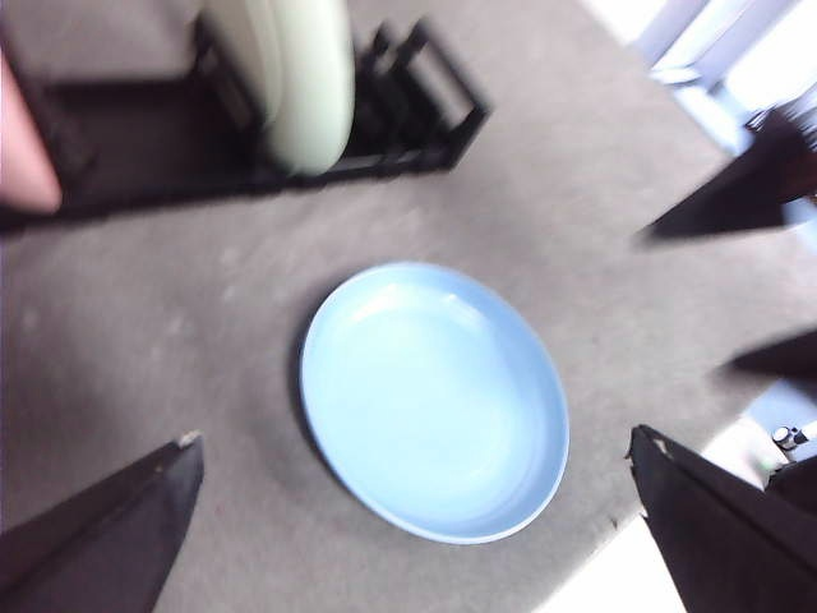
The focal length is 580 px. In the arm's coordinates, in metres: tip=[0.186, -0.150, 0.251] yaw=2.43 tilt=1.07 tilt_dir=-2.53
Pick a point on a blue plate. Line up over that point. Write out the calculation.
Blue plate: pixel (432, 390)
Going straight down, the gripper lands: below the image
Error right in the image ~ 0.107 m
Error up in the image ~ 0.154 m
Image right, in the arm's axes = (cos(yaw), sin(yaw)) = (cos(2.43), sin(2.43)) = (-0.757, 0.653)
Image up, in the arm's axes = (-sin(yaw), cos(yaw)) = (-0.653, -0.757)
Move = error right * image right + error up * image up = 0.107 * (-0.757, 0.653) + 0.154 * (-0.653, -0.757) = (-0.182, -0.047) m
Target = tip + move = (0.186, -0.150) + (-0.182, -0.047) = (0.004, -0.197) m
Distance to move = sqrt((-0.182)**2 + (-0.047)**2) = 0.188 m
Lined up before the move (within 0.02 m)? 0.188 >= 0.02, so no
